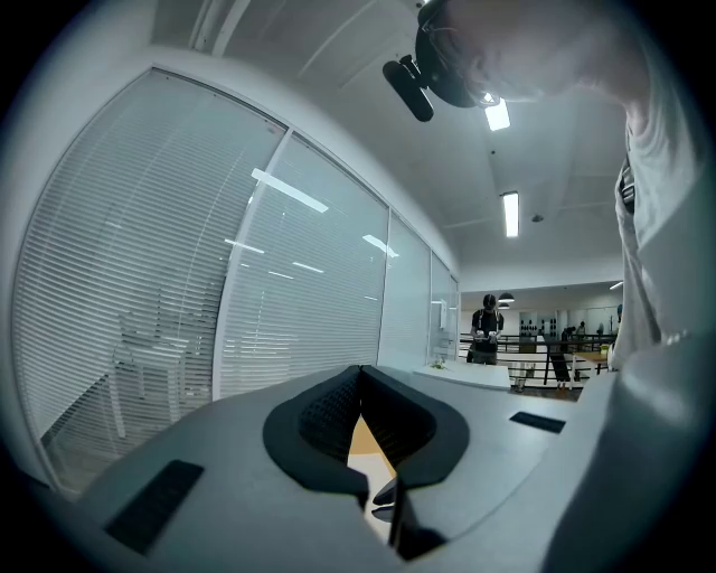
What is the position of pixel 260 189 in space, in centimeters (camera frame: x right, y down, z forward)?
(-55.0, -53.1, 77.7)

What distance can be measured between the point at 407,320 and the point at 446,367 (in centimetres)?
99.8

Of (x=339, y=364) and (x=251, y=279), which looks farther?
(x=339, y=364)

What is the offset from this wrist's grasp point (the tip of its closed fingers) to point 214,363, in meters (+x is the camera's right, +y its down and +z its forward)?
(-0.651, 0.288, 0.460)

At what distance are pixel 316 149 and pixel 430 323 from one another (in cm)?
238.1

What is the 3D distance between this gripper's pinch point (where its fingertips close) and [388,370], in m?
1.552

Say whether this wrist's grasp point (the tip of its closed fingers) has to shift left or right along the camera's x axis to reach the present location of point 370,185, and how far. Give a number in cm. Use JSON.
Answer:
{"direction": "right", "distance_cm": 9.1}

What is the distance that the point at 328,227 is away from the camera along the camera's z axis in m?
1.108

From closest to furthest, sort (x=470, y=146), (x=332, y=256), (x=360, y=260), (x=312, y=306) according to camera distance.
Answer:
(x=312, y=306)
(x=332, y=256)
(x=360, y=260)
(x=470, y=146)

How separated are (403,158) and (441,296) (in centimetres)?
218.1

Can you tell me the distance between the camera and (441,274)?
2703mm

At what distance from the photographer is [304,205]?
3.216 feet

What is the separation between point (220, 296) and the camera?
0.635 m

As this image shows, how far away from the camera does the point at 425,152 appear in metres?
1.899

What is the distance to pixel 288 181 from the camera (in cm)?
89.6

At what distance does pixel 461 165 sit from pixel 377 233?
192.9cm

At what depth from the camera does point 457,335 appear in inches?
131.17

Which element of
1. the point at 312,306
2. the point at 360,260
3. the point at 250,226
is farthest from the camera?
the point at 360,260

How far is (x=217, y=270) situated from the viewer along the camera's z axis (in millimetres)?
630

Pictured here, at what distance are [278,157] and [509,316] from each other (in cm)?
603.3

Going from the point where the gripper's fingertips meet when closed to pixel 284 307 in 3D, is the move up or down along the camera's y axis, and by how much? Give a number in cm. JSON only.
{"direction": "down", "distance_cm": 6.2}

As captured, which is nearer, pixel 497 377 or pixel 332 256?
pixel 332 256

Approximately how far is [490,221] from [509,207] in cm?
130.5

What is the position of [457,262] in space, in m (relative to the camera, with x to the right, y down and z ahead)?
(2.259, -0.550, 3.605)

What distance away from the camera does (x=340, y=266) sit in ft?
3.827

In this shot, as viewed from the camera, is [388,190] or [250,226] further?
[388,190]

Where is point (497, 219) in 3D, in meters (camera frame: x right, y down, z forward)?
(2.806, -1.355, 2.768)
